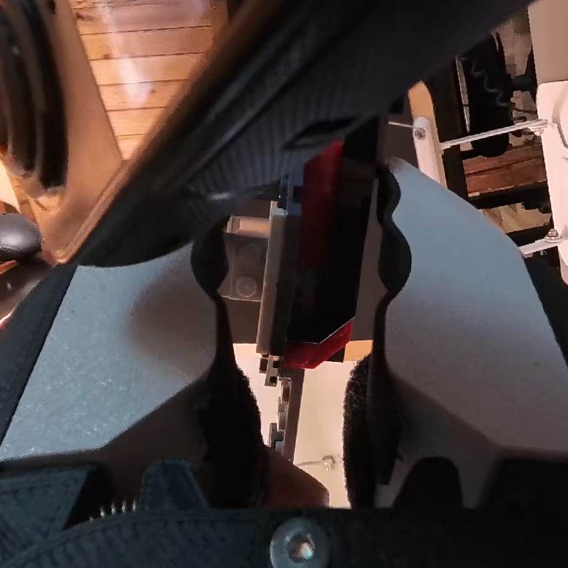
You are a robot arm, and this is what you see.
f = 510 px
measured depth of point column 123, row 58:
4.5 centimetres.
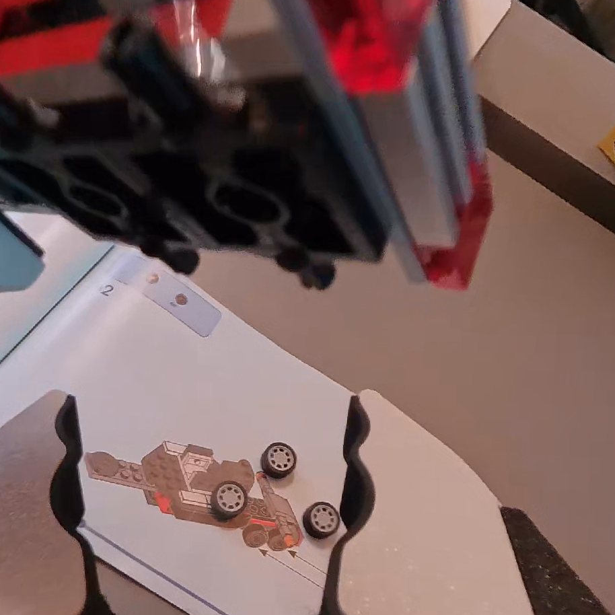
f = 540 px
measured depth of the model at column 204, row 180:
4.2 centimetres.
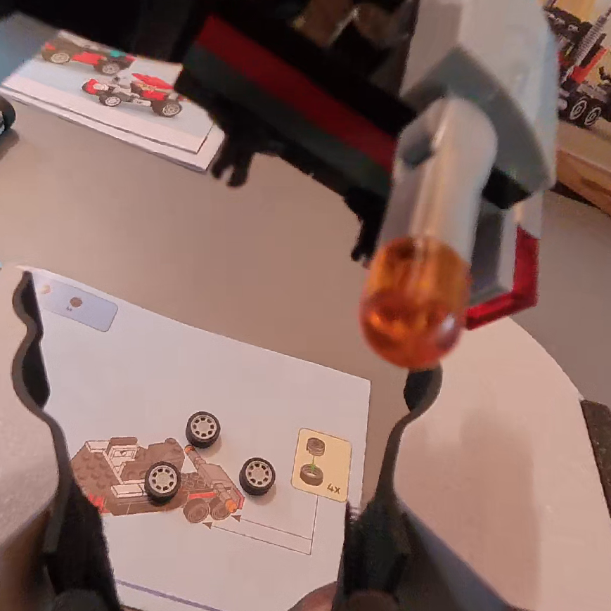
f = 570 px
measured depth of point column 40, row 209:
29.2 centimetres.
